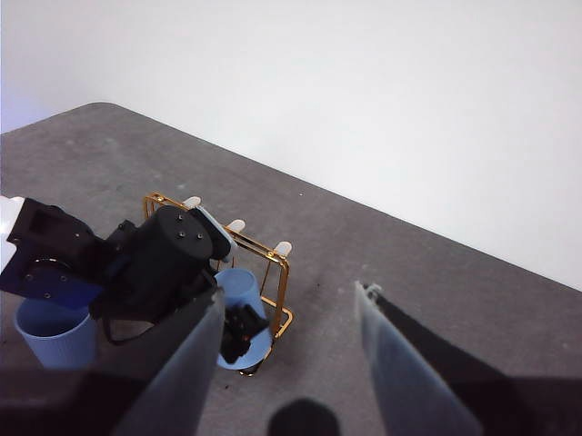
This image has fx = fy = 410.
Which way, and how far, should the hand shift sideways to be centered on the ribbed blue plastic cup at 53,347 in inches?

10.7 in left

remaining end effector advance to the ribbed blue plastic cup at 53,347 in inches?

Roughly 10.2 in

Looking at this wrist-camera photo, should the end effector go up or down to be pointed right at the ribbed blue plastic cup at 53,347?

Down

